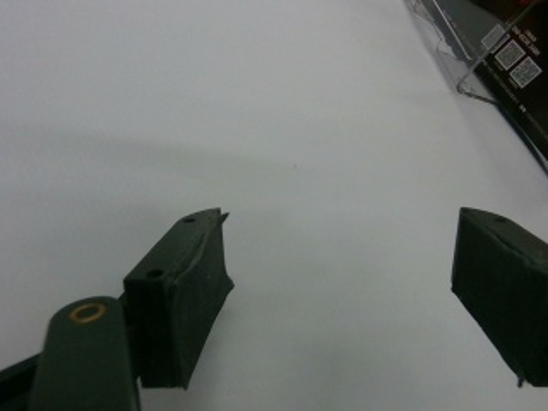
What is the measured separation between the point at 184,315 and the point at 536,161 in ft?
0.911

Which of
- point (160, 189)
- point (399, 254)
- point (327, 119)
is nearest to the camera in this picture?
point (160, 189)

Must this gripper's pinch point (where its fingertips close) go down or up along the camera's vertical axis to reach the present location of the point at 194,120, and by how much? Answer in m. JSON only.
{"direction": "up", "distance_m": 0.041}

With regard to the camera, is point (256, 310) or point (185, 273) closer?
point (185, 273)

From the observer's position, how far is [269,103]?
6.77 inches

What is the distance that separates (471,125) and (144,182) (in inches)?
8.34

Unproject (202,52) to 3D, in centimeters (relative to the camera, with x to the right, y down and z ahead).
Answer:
(-3.2, -7.0, 17.4)

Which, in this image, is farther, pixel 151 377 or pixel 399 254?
pixel 399 254

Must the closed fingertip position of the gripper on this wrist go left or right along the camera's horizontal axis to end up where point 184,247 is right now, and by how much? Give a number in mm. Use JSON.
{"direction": "left", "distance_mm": 38}

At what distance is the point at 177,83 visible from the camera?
157mm

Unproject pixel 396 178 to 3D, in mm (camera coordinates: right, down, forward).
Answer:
(60, -13, 177)

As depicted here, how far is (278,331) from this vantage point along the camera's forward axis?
0.115 metres

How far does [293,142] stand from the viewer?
16.4cm

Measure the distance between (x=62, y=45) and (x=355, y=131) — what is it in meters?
0.128

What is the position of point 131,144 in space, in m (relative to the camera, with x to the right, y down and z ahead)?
(-0.049, -0.021, 0.133)

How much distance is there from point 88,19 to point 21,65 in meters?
0.038

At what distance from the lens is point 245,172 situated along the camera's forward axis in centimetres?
14.5

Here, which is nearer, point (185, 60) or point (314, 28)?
point (185, 60)

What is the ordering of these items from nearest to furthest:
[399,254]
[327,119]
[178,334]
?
[178,334], [399,254], [327,119]

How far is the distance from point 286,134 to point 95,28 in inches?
3.46

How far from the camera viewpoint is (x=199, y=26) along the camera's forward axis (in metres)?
0.183

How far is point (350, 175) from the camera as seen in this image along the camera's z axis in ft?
0.544

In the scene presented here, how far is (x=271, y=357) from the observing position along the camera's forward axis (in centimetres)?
11.0

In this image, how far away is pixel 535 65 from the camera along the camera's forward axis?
246 millimetres

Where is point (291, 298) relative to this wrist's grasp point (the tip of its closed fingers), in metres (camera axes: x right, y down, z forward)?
(-0.014, 0.023, 0.011)

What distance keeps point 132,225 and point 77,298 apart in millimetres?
26

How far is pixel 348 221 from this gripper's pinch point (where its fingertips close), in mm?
39
